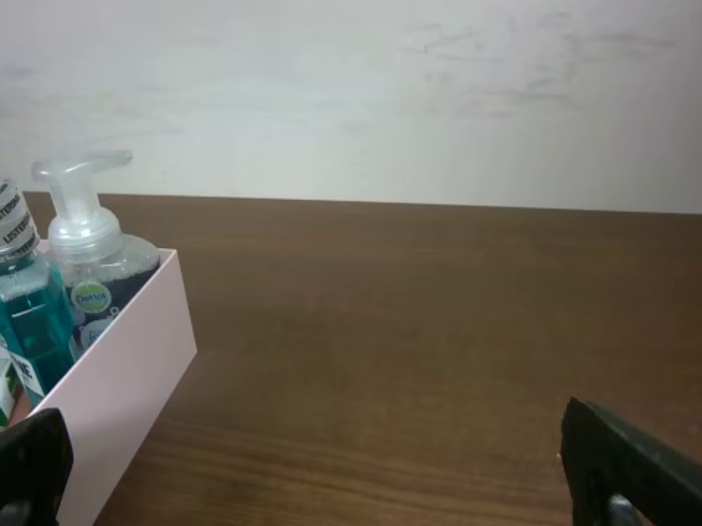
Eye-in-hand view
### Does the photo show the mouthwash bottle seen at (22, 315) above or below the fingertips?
above

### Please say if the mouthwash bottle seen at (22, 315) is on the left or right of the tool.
left

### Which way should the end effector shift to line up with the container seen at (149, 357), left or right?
left

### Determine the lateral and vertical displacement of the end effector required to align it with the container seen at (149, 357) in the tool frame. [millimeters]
97 mm left; 114 mm down

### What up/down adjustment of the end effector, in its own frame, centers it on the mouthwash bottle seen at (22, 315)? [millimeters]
43 mm down

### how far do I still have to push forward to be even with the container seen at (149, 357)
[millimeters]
181 mm

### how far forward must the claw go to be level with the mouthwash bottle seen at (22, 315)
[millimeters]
116 mm

